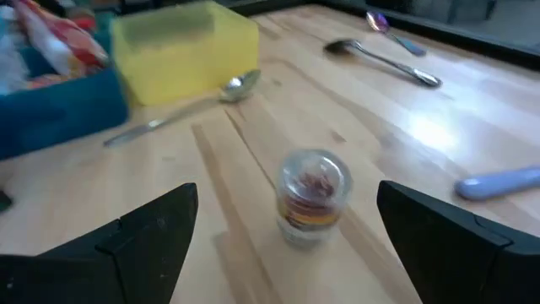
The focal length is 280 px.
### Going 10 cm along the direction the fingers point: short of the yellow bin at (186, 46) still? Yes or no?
yes

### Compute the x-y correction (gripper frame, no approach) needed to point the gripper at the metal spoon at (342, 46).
right by 10.9 cm and up by 5.6 cm

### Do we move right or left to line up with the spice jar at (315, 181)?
right

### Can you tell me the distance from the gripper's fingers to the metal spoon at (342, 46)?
40.7 cm

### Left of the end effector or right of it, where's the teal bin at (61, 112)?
left

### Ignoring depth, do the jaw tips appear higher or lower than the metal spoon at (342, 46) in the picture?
lower

